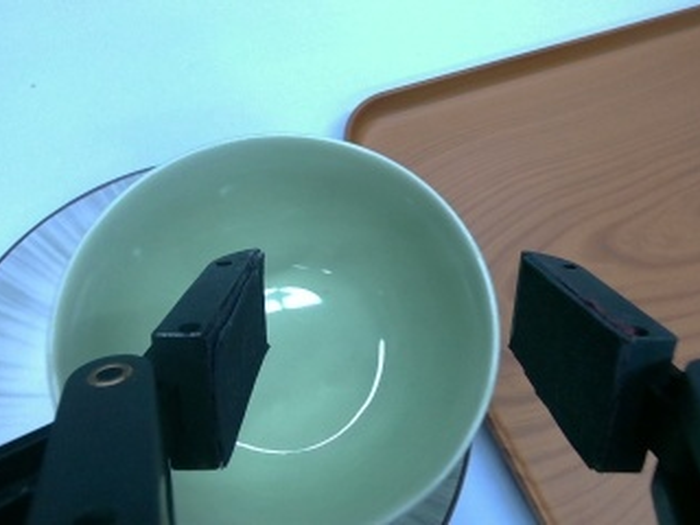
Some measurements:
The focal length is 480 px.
Question: From where this photo was taken, how far away is the surface at <145, 64> in cm?
Answer: Roughly 25.3 centimeters

Question: What distance is the surface at <561, 292> from the camera at in cm?
Answer: Roughly 8.7 centimeters

Question: Does the gap between the lens and the surface at <47, 394> exceed 7.8 centimeters?
Answer: Yes

Question: Depth ordering question: the surface at <639, 442> in front of the surface at <628, 127> relative to the camera?
Answer: Yes

Question: Which of the surface at <390, 471> or the surface at <425, 147> is the shorter distance from the camera?
Answer: The surface at <390, 471>

